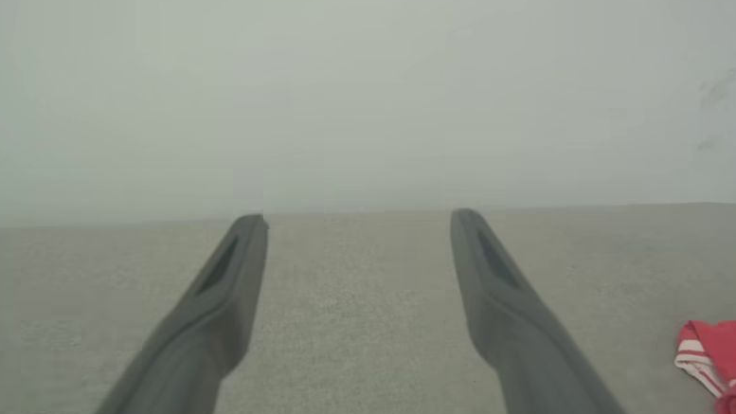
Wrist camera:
- For point (121, 19) and point (310, 204), whose distance to the camera is larger? Answer in a sentence.
- Point (310, 204) is further.
- closest to cam between point (69, 170) and point (432, 285)? Answer in a sentence.
- Point (432, 285) is closer.
- Can you tell how far point (173, 158) is from the camera in inches? Tell me briefly.
- Around 23.7 inches.
- If I'm looking through this camera, how far away is point (97, 111) in inches? Answer in a sentence.
- The camera is 22.0 inches from point (97, 111).
- Is point (188, 189) at less than 10 inches from the camera?
- No
- Roughly how far is point (173, 158) from point (97, 111) in the actual scene in inches? Tell me briefly.
- Somewhere around 4.0 inches.
- Using depth, how far is point (69, 170) from point (432, 285) in inches? Tell me briefly.
- About 19.2 inches apart.
- What is the direct line distance between point (121, 19) and point (188, 189) in inches? Tell me briefly.
- About 8.6 inches apart.
